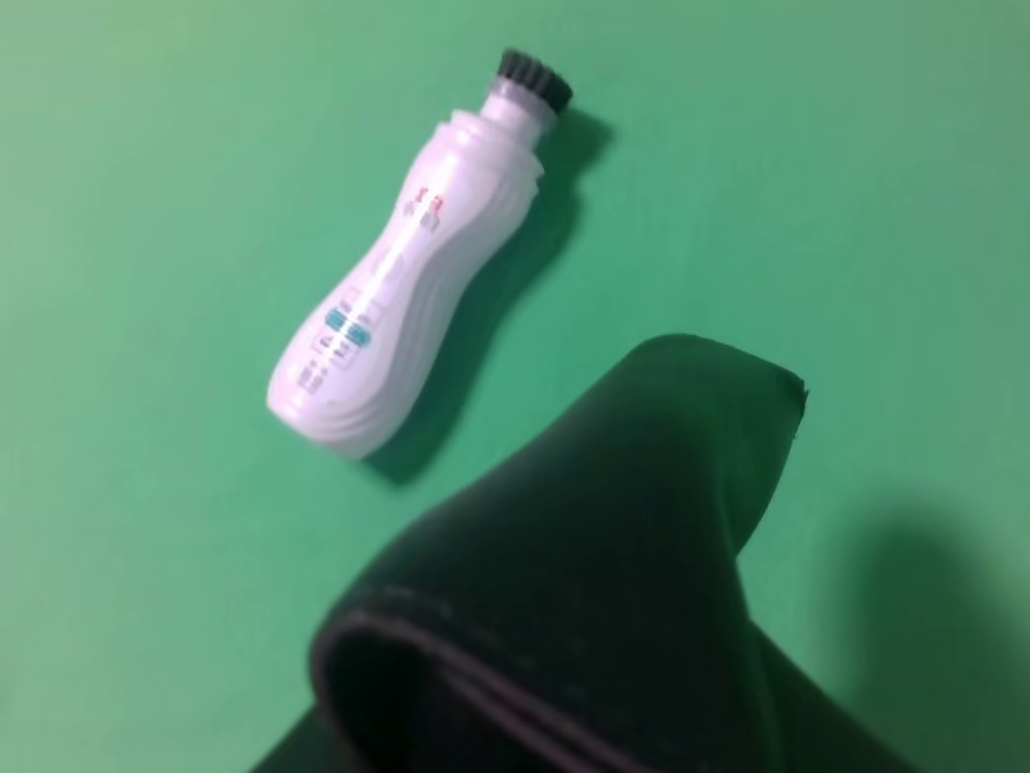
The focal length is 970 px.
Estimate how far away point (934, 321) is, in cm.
28.7
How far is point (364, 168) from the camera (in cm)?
37.6
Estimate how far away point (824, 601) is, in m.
0.28
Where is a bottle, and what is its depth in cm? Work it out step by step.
Pixel: (351, 371)
Endpoints: (311, 438), (542, 64)
Apparent size = √((542 − 311)² + (438 − 64)²) = 440 px
Actual size ≈ 14.3 cm
Distance from the camera = focal length × actual size ÷ apparent size = 970 × 14.3 ÷ 440 = 31.5 cm
